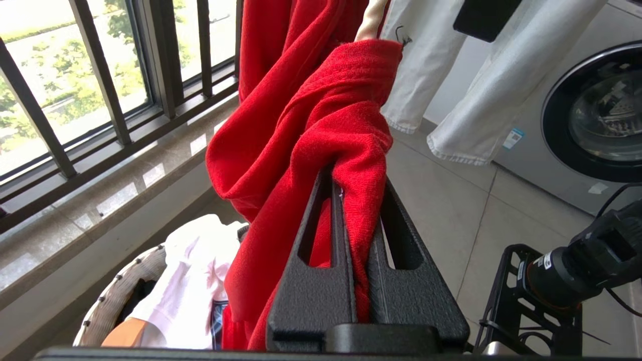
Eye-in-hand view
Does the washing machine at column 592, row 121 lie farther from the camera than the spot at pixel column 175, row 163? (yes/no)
Yes.
